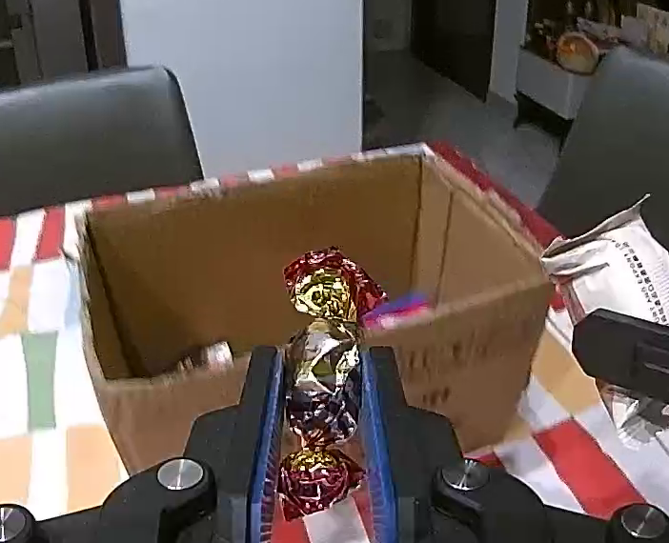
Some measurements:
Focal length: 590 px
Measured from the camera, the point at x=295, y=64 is 1.398m away.
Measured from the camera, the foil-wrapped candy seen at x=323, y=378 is 0.122m away.
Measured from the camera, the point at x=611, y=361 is 0.137m away.
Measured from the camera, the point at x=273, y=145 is 1.511m away.
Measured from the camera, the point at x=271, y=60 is 1.373m away.
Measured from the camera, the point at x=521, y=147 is 2.443m away.
